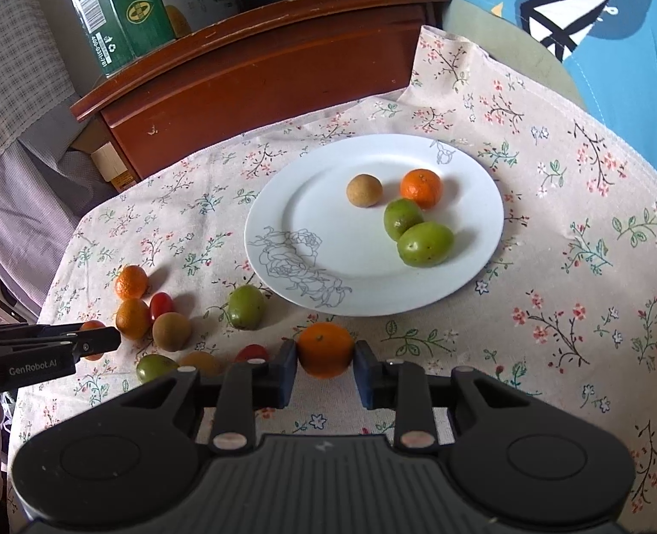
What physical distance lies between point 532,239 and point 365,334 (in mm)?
144

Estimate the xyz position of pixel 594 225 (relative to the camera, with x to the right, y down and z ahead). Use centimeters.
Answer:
(18.9, -3.0, 16.6)

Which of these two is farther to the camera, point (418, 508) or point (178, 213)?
point (178, 213)

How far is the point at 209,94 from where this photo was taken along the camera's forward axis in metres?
0.334

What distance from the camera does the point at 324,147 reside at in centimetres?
31.2

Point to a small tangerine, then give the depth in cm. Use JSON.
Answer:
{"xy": [326, 349], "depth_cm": 13.2}

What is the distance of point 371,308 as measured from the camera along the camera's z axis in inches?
7.36

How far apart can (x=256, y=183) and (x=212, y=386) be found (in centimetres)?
27.2

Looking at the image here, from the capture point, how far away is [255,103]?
0.358 m

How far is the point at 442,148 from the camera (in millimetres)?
272

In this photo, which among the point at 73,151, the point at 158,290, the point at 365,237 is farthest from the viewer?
the point at 73,151

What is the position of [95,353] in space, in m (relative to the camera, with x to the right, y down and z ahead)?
(-0.155, 0.057, 0.164)

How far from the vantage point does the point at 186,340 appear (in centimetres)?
21.8

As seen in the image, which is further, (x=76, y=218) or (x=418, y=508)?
(x=76, y=218)

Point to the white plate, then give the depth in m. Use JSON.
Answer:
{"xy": [310, 198], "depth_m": 0.281}

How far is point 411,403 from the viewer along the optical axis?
0.072 metres

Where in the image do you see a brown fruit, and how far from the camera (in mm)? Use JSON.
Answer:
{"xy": [364, 191], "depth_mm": 243}

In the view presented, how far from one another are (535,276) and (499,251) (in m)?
0.032

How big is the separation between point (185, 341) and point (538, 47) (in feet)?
1.173

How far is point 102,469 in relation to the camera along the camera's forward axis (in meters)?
0.038
